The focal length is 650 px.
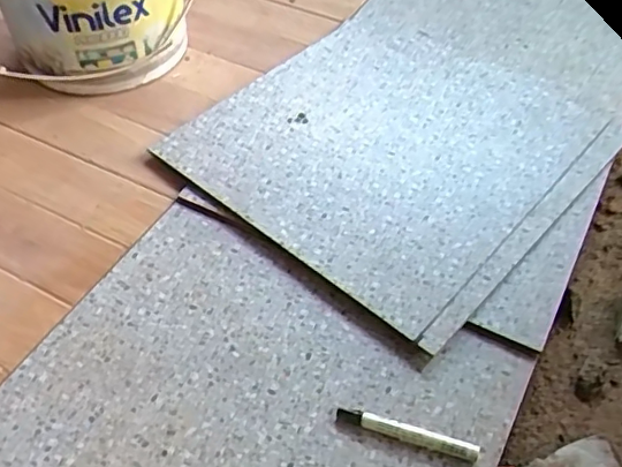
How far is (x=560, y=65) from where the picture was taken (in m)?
1.148

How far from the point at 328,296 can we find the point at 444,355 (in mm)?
150

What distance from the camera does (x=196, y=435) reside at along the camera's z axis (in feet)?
2.156

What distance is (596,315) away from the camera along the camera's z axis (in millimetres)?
808

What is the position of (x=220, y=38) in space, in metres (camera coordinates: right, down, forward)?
(-0.154, -0.332, 1.112)

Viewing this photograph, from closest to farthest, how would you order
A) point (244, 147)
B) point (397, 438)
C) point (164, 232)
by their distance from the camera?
point (397, 438) < point (164, 232) < point (244, 147)

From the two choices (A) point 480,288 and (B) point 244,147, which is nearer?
(A) point 480,288

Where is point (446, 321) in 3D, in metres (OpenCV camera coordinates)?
(0.154, 0.099, 0.735)

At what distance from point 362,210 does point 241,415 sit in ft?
1.024

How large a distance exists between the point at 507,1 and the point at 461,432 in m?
0.951

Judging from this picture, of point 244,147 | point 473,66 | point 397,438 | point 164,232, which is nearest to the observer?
point 397,438

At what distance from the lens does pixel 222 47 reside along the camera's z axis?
111.9 centimetres

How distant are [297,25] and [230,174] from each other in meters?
0.491

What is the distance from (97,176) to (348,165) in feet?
1.133

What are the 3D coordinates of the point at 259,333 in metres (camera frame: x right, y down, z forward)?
(-0.058, 0.114, 0.738)

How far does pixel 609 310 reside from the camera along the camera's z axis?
81.6 centimetres

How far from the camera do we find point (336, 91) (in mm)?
1017

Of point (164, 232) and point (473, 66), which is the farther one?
point (473, 66)

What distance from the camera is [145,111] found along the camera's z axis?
0.997m

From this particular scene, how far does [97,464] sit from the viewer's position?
25.07 inches

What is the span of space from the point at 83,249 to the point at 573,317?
0.615 meters

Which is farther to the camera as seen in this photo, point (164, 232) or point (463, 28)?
point (463, 28)

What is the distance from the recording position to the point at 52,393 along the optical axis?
687 millimetres
